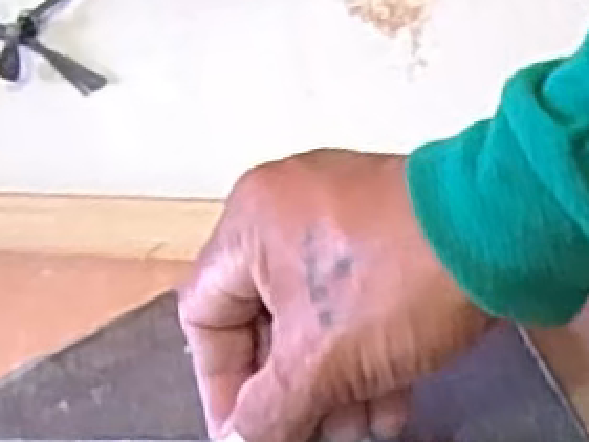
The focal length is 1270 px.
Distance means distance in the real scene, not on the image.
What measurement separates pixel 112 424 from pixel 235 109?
0.669ft

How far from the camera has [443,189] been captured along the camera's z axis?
35.1 cm

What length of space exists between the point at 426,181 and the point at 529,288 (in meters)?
0.04

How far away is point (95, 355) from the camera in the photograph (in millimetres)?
508

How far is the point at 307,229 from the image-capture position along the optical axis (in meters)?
0.37

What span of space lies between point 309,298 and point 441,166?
0.181 feet

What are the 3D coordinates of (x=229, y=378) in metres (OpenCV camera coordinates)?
(-0.021, 0.052, 0.421)

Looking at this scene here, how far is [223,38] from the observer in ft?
2.15

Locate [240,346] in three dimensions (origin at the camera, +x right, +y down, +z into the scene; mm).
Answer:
(-18, 42, 420)

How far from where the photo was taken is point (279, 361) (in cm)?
38.0

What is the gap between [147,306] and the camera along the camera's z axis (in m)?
0.51

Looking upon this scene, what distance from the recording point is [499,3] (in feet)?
2.09

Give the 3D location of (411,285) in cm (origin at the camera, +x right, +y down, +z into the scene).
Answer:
(3.3, 1.8, 35.3)

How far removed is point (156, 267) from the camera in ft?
1.71

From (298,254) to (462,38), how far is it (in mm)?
294

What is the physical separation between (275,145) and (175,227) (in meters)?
0.09

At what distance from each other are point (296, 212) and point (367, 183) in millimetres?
23

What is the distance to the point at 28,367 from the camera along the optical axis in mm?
510
